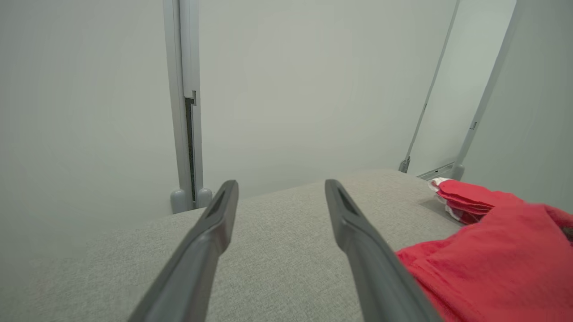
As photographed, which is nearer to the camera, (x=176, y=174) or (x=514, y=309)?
(x=514, y=309)

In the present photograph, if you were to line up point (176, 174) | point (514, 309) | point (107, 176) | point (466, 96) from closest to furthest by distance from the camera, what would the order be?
point (514, 309) < point (107, 176) < point (176, 174) < point (466, 96)

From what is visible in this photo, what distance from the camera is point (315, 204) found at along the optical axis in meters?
0.370

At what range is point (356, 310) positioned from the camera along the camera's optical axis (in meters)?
0.189

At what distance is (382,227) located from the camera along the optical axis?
32.1 cm

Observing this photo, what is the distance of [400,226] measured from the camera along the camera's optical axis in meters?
0.331

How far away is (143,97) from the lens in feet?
1.553

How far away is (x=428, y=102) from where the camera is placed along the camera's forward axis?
1.050m

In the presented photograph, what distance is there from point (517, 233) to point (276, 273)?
0.254m

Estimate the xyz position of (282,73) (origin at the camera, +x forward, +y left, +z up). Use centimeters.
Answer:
(61.2, 1.6, 27.2)

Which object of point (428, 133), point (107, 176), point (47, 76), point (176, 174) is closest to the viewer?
point (47, 76)

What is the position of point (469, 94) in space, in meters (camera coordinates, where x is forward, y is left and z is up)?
(0.990, -0.847, 0.356)

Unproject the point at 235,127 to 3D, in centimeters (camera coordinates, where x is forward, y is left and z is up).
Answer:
(60.2, 14.3, 11.8)

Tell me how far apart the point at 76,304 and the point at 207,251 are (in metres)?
0.201

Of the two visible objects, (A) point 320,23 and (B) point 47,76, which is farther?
(A) point 320,23

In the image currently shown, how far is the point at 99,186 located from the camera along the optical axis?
48.8cm

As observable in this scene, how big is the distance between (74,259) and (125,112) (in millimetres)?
356

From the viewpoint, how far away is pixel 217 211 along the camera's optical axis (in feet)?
0.277

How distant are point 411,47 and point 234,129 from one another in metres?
0.780

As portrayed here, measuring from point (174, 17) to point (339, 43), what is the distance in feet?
1.510

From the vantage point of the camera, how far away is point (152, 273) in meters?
0.208

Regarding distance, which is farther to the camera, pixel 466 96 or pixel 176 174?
pixel 466 96

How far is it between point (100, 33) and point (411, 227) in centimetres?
65.0
